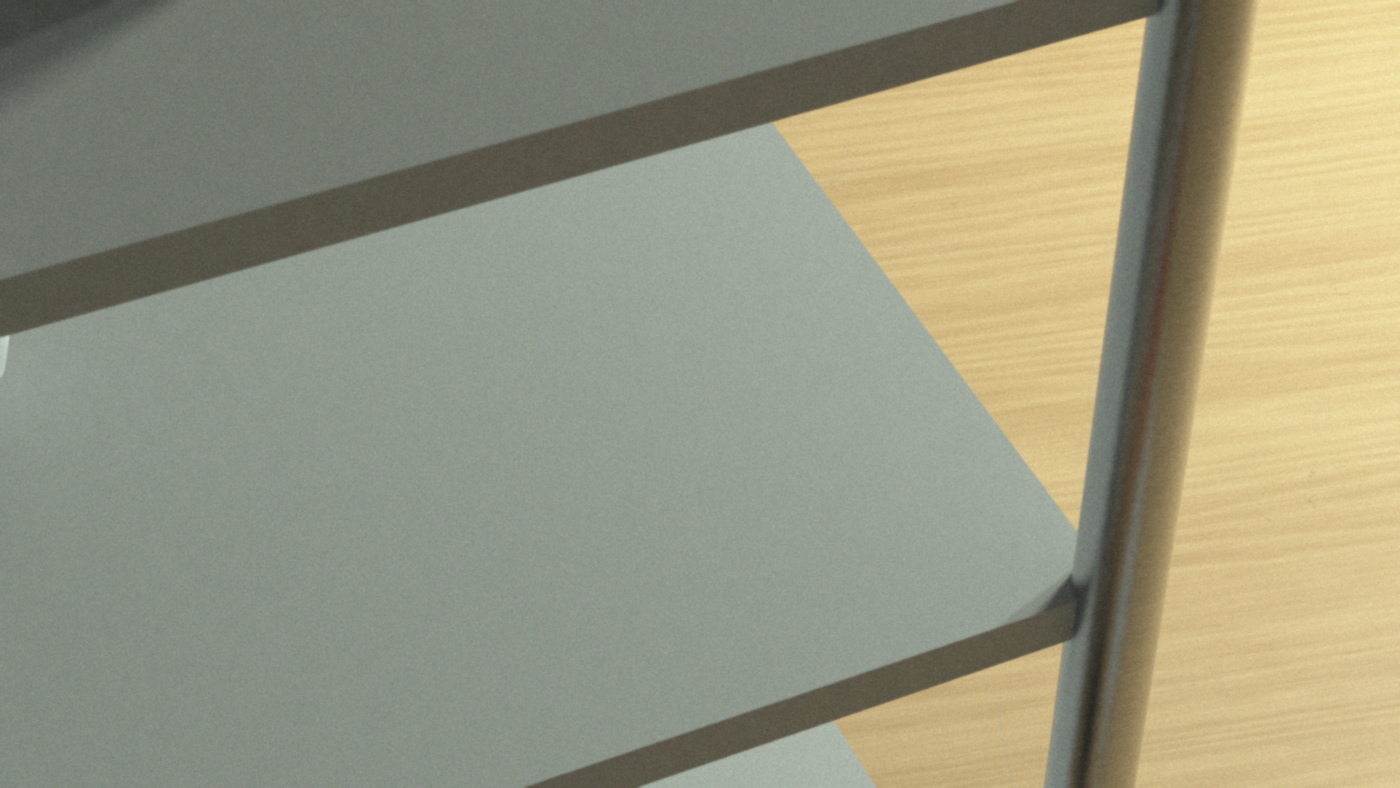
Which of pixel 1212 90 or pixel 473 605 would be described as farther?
pixel 473 605

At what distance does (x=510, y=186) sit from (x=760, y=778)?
29.9cm

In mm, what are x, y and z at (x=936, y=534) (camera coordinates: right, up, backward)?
(42, -25, -634)

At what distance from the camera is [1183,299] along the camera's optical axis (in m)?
0.568

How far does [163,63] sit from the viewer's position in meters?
0.505

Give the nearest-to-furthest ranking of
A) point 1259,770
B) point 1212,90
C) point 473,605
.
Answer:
point 1212,90 → point 473,605 → point 1259,770

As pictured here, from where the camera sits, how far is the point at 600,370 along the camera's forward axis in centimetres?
66.4

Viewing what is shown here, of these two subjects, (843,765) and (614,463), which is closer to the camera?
(614,463)

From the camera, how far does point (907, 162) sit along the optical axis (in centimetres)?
116.0

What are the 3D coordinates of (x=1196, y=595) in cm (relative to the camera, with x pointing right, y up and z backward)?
(14.3, -5.8, -102.1)

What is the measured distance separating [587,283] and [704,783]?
0.464 ft

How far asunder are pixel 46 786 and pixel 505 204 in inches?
6.53

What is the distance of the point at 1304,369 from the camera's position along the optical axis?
1.092 m

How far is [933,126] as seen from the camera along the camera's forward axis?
1.174m

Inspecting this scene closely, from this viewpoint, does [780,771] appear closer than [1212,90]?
No

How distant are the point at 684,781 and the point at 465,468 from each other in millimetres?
152

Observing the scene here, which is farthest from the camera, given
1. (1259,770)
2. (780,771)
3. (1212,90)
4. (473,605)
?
(1259,770)

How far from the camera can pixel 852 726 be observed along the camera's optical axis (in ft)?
3.223

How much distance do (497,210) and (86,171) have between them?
0.214 m

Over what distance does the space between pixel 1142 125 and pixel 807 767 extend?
0.263m

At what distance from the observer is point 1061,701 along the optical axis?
64.2 centimetres

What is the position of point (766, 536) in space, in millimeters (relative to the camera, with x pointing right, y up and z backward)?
(12, -25, -633)

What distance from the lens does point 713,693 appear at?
60.6cm
